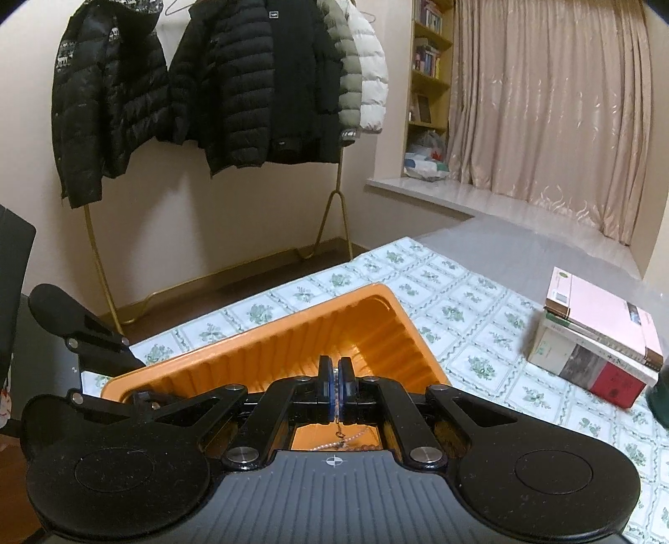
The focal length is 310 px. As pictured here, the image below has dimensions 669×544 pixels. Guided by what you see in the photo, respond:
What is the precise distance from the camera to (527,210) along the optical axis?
1.379 meters

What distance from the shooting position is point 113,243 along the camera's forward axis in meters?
1.004

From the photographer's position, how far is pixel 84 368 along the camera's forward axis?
135 mm

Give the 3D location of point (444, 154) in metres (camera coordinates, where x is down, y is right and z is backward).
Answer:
(-0.904, 0.736, -1.867)

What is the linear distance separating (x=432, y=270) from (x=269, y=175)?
991 millimetres

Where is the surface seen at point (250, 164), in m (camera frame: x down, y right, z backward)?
(-0.339, -0.228, -0.780)

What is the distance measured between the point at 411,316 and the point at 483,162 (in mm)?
1697

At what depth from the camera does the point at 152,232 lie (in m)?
1.107

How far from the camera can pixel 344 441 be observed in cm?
24.5

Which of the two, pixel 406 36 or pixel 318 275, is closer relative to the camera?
pixel 318 275

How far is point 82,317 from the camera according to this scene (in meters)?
0.148

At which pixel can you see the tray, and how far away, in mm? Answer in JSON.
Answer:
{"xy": [292, 334], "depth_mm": 230}

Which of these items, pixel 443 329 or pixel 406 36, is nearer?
pixel 443 329

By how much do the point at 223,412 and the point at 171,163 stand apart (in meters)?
1.248

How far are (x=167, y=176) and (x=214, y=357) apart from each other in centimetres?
113.8

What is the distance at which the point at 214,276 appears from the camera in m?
1.396

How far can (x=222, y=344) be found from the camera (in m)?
0.196

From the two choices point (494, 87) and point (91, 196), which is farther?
point (494, 87)
